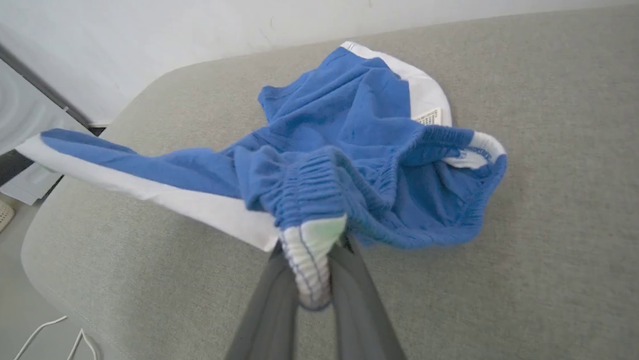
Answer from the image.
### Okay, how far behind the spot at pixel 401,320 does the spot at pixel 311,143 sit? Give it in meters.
0.086

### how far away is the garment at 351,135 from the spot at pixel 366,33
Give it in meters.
0.407

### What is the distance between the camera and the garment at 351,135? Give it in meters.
0.237

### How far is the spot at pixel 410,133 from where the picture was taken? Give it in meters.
0.202

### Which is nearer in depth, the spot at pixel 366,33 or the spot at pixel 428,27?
spot at pixel 428,27

